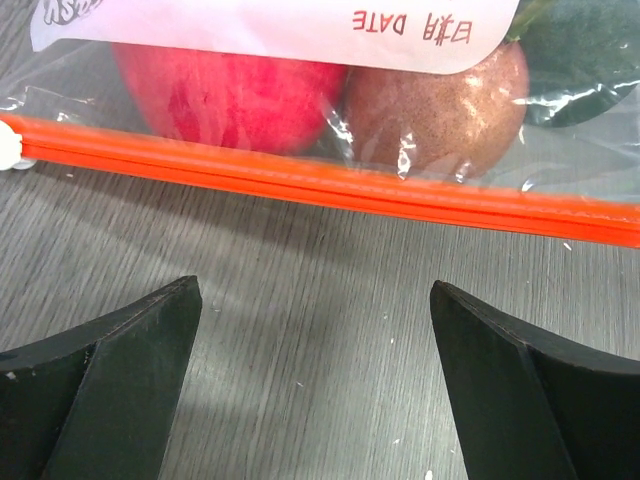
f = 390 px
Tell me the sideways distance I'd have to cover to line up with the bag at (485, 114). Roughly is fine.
5 cm to the right

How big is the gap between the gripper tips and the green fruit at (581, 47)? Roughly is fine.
11 cm

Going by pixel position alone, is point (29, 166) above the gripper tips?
yes

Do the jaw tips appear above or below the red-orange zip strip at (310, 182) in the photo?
below

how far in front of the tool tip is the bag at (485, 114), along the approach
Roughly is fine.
1 cm

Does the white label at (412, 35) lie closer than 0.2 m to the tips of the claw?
yes

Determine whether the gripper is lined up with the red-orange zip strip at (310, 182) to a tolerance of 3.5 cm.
no

